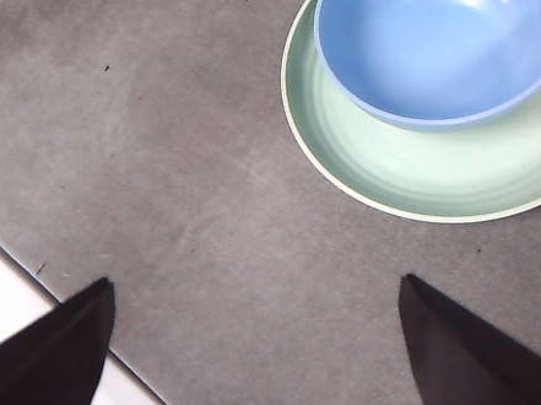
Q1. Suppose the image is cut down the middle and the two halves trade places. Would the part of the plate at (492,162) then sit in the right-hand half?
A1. no

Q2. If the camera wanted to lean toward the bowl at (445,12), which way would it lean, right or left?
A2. right

